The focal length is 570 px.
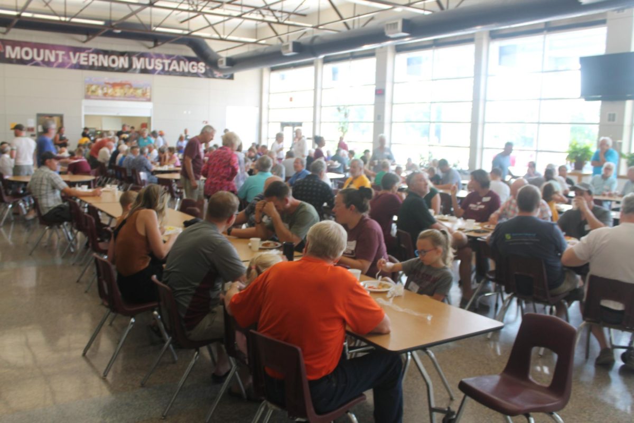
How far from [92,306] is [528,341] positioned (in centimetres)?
397

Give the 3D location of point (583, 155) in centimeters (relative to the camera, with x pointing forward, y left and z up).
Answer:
(1063, -501, 106)

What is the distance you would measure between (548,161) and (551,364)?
9.25 meters

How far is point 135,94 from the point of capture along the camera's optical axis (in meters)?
19.8

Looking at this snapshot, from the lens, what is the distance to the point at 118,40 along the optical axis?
1941 centimetres

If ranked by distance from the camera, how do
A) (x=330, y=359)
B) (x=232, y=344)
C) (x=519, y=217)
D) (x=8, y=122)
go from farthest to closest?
(x=8, y=122)
(x=519, y=217)
(x=232, y=344)
(x=330, y=359)

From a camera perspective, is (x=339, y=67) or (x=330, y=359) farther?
(x=339, y=67)

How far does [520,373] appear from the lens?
9.52ft

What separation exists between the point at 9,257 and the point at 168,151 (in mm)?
6394

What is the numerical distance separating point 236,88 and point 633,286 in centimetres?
1948

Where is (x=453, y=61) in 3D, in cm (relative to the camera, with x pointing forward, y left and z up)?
(1435, -347, 381)

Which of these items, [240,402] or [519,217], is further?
[519,217]

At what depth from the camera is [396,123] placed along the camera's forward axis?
16.0 meters

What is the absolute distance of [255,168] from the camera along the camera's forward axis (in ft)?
24.9

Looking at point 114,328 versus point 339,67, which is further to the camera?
point 339,67

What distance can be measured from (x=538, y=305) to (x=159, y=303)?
12.6ft

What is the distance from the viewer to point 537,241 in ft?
14.3

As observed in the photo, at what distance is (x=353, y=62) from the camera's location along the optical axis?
17.5m

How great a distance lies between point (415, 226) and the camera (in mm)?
5375

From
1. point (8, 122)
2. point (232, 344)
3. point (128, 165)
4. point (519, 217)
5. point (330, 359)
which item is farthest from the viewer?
point (8, 122)

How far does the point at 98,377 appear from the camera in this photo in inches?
150

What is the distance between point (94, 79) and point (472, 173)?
16.2m

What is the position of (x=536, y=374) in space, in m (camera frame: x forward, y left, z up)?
(4.01, -1.56, -1.16)
